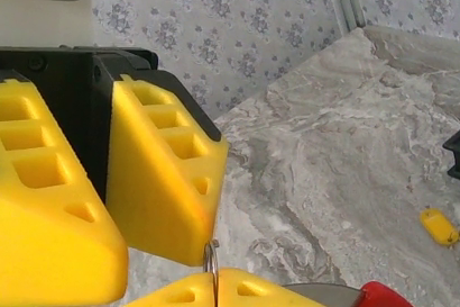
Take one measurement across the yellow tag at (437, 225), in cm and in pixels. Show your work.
Physical size ≈ 4.5 cm
Endpoints: (423, 210), (454, 243)
Size in pixels = sqrt((454 - 423)^2 + (243 - 210)^2) = 45 px
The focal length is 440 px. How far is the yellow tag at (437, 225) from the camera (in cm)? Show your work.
Depth = focal length * physical size / size in pixels = 440 * 4.5 / 45 = 44.0 cm
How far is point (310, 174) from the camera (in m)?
0.57
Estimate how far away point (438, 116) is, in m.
0.56
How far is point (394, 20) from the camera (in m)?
0.81
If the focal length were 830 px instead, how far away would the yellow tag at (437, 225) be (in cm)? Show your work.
Depth = focal length * physical size / size in pixels = 830 * 4.5 / 45 = 83.0 cm
